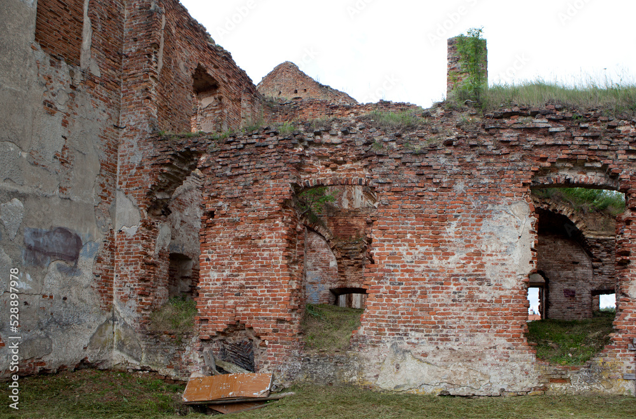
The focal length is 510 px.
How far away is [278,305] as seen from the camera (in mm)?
7180

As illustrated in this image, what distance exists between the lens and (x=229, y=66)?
38.4 ft

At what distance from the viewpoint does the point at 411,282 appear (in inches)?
270

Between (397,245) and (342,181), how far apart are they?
4.16ft

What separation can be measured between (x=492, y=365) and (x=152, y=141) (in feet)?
20.7

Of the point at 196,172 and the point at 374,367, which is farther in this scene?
the point at 196,172

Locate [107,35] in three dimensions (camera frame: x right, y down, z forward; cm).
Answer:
(-365, -302, 880)

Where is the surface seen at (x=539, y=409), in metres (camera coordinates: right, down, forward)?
(2.58, 2.34, 5.89)

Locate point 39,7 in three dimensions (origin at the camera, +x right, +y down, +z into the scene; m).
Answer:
(-4.18, -3.04, 7.61)

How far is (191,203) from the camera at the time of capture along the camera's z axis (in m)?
10.6

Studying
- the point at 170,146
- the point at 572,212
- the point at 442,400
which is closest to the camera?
the point at 442,400

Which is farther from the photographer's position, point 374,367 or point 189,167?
point 189,167

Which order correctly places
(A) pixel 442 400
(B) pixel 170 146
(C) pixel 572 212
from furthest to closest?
(C) pixel 572 212, (B) pixel 170 146, (A) pixel 442 400

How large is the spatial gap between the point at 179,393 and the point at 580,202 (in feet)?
29.9

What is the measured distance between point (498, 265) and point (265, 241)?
10.7ft

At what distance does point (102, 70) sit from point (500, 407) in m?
7.93

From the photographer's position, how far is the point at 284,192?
744cm

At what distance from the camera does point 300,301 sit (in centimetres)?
744

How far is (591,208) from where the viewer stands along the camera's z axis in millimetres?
11281

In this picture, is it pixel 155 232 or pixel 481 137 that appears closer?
pixel 481 137

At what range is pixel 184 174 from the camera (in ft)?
28.7

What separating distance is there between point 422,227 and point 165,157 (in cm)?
440

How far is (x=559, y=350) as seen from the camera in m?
6.84
